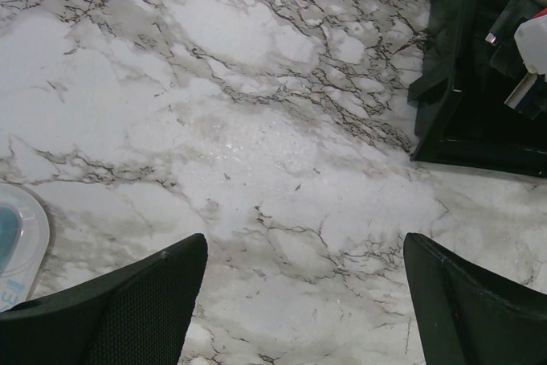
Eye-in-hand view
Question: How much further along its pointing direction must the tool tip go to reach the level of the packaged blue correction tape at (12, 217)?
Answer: 67 mm along the approach axis.

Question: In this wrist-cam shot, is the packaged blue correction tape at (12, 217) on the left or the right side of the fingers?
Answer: Should be left.

